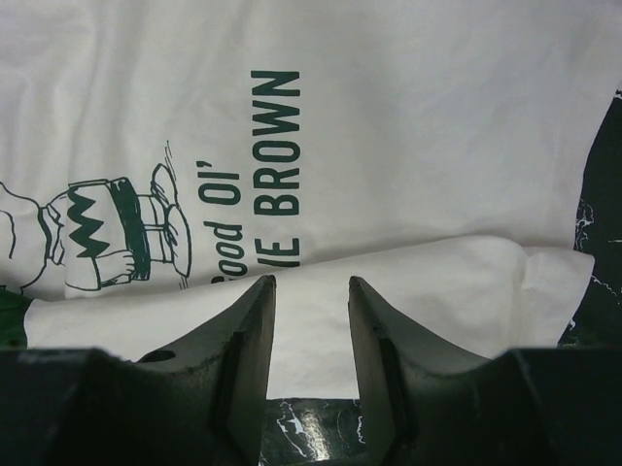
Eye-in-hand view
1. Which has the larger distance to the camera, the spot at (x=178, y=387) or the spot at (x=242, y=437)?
the spot at (x=242, y=437)
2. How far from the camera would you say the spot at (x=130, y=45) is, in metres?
0.231 m
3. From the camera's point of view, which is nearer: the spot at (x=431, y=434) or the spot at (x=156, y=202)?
the spot at (x=431, y=434)
